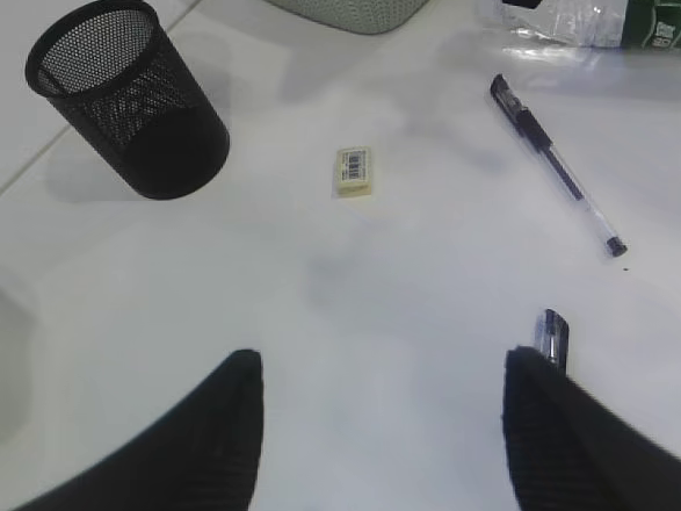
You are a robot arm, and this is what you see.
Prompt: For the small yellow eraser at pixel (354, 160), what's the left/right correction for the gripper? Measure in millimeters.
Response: left by 16 millimeters

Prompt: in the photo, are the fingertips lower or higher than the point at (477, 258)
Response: lower

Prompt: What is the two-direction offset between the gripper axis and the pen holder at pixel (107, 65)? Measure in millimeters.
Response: left by 179 millimeters, up by 43 millimeters

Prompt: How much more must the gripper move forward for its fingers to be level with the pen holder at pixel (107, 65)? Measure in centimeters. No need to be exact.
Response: 29 centimeters

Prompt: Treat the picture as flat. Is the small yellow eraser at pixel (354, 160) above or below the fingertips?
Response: above

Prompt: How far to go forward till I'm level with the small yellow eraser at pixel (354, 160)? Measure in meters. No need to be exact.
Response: 0.27 meters

